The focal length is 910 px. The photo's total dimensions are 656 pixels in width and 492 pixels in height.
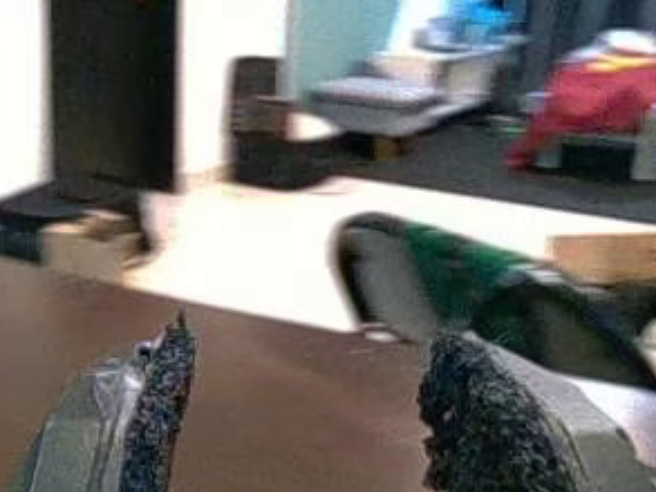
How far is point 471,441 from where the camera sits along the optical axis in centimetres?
9.9

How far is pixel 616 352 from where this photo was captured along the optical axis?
0.76 meters

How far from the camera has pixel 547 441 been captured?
88 millimetres

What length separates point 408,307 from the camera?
0.94m

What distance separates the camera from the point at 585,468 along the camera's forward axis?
3.31 inches

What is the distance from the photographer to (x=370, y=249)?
37.82 inches

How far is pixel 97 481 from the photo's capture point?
77 millimetres

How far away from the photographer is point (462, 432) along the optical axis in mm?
102

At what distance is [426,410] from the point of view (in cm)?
11.3
